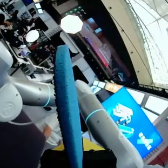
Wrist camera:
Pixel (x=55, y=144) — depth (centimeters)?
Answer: 132.8 cm
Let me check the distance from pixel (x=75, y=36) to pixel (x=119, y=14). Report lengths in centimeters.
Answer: 280.1 cm
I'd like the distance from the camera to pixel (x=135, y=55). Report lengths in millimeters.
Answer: 5304 mm
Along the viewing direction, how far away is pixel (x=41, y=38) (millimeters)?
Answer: 5441 mm
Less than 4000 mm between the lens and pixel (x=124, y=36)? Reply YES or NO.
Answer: NO
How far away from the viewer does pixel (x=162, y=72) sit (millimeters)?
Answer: 4234 mm
